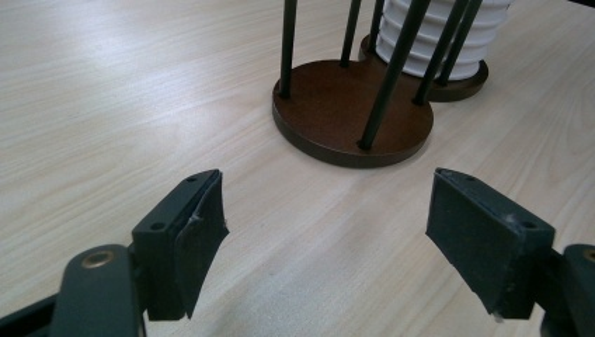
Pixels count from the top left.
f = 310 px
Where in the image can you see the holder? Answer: x=351, y=111
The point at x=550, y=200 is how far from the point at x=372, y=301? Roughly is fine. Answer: In the real scene, the point at x=372, y=301 and the point at x=550, y=200 are separated by 0.13 metres, point to point.
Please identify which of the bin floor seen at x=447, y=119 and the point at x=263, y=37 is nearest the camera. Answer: I don't see the bin floor anywhere in the frame.
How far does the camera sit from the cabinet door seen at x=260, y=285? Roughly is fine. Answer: No cabinet door in view, so I can't say.
